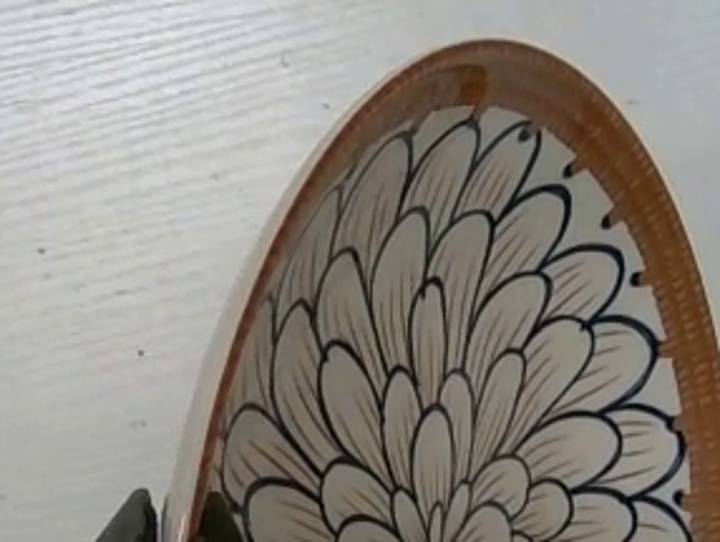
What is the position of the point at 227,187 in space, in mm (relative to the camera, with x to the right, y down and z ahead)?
(-37, -23, 277)

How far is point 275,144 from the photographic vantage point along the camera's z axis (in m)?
0.278

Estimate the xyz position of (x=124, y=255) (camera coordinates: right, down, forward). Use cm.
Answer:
(-6.6, -0.4, 27.5)

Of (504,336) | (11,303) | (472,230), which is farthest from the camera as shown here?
(11,303)

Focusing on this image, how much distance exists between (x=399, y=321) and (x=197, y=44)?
118mm

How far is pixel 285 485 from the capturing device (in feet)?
0.590

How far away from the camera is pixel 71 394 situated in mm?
273

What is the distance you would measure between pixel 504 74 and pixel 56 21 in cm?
14.0

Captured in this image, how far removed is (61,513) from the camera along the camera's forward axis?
27.2 cm

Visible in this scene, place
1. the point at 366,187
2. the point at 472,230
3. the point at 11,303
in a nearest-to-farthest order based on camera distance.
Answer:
the point at 366,187 < the point at 472,230 < the point at 11,303

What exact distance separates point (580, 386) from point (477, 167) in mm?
73

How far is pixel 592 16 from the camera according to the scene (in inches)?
11.22

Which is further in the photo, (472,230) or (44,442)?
(44,442)

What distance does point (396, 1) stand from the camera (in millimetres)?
281

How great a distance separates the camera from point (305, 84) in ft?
0.915

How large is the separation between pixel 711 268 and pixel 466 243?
4.23 inches

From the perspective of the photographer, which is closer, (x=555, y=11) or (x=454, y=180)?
(x=454, y=180)

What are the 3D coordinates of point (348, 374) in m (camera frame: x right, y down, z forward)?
(-0.002, 0.020, 0.190)

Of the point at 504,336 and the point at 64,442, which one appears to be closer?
the point at 504,336

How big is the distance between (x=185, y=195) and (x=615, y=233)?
0.372 ft

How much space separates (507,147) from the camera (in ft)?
0.679

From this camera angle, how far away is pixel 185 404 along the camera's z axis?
0.275m

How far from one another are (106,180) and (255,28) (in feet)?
0.189
